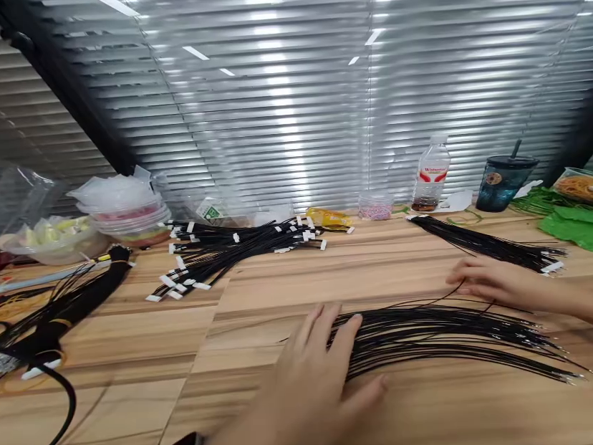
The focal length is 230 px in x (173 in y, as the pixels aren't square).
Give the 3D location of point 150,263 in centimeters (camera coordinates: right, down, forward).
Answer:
(-28.3, 10.7, 48.1)

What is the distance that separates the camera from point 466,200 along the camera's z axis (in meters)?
0.518

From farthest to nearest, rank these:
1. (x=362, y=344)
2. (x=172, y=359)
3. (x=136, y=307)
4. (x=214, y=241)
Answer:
1. (x=214, y=241)
2. (x=136, y=307)
3. (x=172, y=359)
4. (x=362, y=344)

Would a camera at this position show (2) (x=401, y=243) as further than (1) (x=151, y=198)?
No

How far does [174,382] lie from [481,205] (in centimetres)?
69.2

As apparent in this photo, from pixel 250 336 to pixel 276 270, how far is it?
5.36 inches

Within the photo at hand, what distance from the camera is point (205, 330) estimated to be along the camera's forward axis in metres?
0.303

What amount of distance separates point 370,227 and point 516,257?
0.861ft

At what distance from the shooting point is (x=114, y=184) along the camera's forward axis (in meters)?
0.495

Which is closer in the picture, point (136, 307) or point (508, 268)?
point (508, 268)

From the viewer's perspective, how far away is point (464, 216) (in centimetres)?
47.8

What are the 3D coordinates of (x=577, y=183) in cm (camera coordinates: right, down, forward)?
(63.7, -12.0, 43.7)

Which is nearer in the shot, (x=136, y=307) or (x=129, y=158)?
(x=136, y=307)

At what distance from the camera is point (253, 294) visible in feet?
1.133

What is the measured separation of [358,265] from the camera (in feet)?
1.208

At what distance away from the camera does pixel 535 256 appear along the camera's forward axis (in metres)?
0.316

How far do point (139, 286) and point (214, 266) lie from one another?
4.96 inches

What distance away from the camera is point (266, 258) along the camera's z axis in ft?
1.407

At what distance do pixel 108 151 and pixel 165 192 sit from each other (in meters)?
0.141

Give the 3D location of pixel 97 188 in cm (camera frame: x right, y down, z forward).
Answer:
(-37.3, -8.6, 48.6)

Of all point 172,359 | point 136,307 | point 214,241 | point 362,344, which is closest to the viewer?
point 362,344

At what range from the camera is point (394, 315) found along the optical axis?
0.867 ft

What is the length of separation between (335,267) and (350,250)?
2.56 inches
